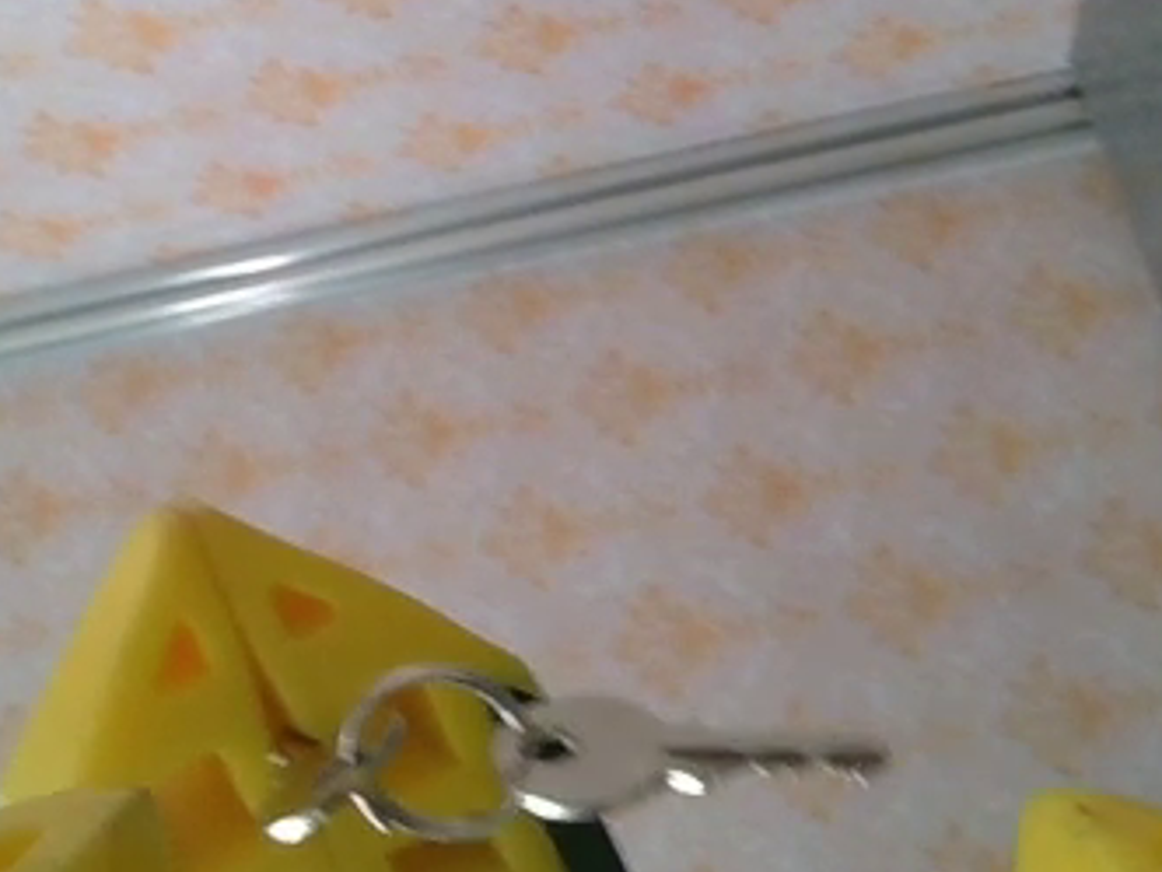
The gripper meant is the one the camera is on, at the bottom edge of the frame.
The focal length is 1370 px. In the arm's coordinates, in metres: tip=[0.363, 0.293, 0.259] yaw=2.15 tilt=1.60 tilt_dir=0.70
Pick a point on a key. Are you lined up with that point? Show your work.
Key: at (624, 751)
Going straight down, the gripper lands: right of the picture
Error right in the picture ≈ 0.030 m (measured in the arm's xy plane; from this camera angle, the point appears left of the landing spot)
Error up in the picture ≈ -0.034 m
Picture right, in the arm's axes = (cos(yaw), sin(yaw)) = (cos(2.15), sin(2.15)) = (-0.547, 0.837)
Picture up, in the arm's axes = (-sin(yaw), cos(yaw)) = (-0.837, -0.547)
Move = error right · picture right + error up · picture up = 0.030 · (-0.547, 0.837) + (-0.034) · (-0.837, -0.547) = (0.012, 0.044) m
New position = tip + move = (0.363, 0.293) + (0.012, 0.044) = (0.375, 0.337) m
Length of the move = √(0.012² + 0.044²) = 0.046 m
Lined up (within 0.02 m)? 0.046 ≥ 0.02, so no
